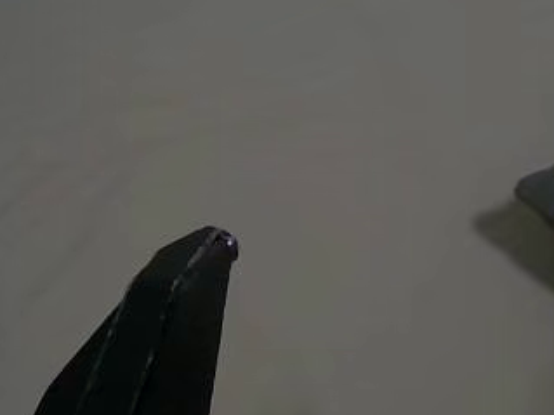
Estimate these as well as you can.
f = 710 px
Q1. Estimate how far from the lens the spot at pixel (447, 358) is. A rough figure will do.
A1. Approximately 38 centimetres.

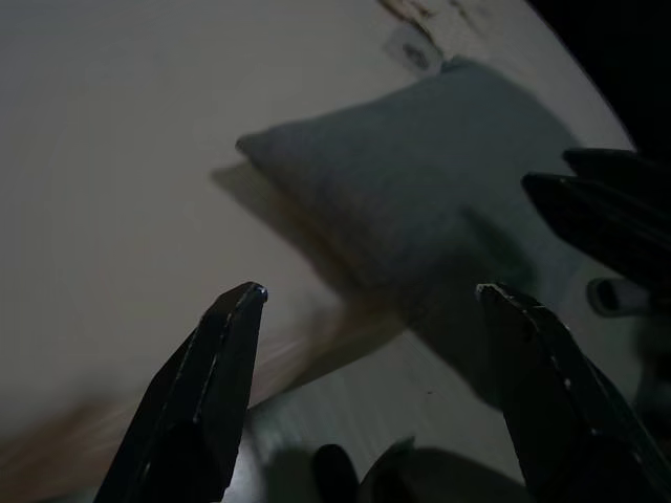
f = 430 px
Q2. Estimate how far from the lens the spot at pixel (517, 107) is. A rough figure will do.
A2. Approximately 46 centimetres.

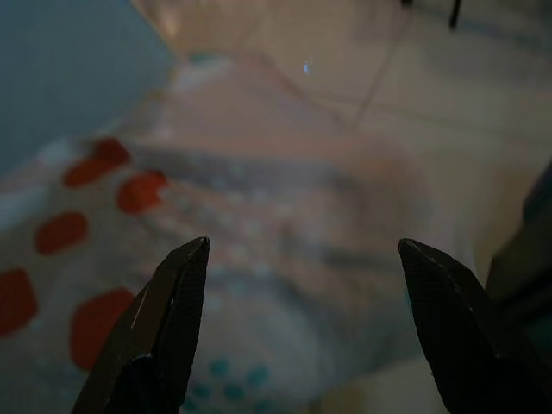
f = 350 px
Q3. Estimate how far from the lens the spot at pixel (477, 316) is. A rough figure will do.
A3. Approximately 7 centimetres.

